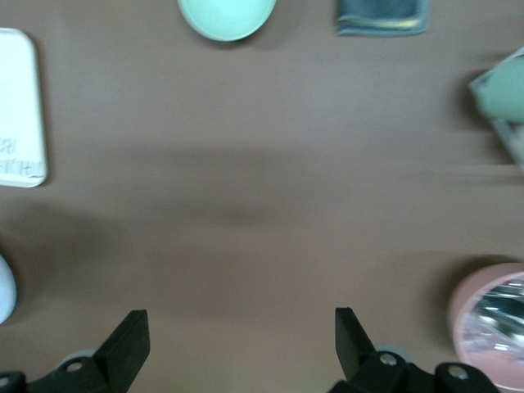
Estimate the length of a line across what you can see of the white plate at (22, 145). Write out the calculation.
Actual size ≈ 26.3 cm
Edge pixels: (23, 33), (23, 186)
Size in the image = 186 - 33 = 153 px
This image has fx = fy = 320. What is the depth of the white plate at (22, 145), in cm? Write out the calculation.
Depth = focal length × actual size / size in the image = 320 × 26.3 / 153 = 55.0 cm
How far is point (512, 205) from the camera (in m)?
0.496
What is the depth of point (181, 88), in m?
0.516
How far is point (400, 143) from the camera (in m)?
0.495
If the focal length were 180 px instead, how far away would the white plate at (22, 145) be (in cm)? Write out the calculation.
Depth = focal length × actual size / size in the image = 180 × 26.3 / 153 = 30.9 cm
